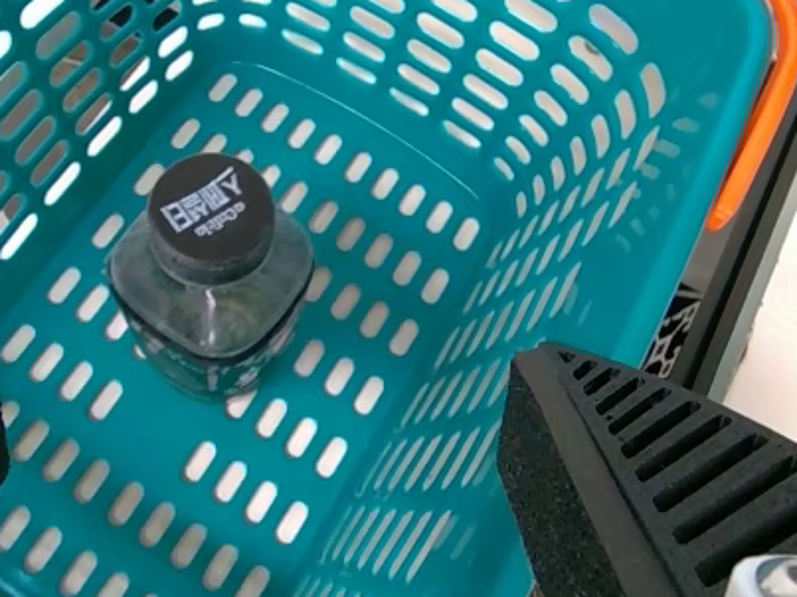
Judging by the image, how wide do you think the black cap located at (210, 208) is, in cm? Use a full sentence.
The black cap located at (210, 208) is approximately 3.8 cm in width.
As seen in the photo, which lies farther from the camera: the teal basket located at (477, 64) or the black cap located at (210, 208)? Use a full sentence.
In this photo, of the teal basket located at (477, 64) and the black cap located at (210, 208), the more distant one is the teal basket.
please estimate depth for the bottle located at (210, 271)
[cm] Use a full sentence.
Measured from the camera, the bottle located at (210, 271) is 23.8 cm away.
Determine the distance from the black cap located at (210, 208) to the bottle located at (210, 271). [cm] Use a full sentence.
The estimated distance from the bottle located at (210, 271) to the black cap located at (210, 208) is 2.0 cm.
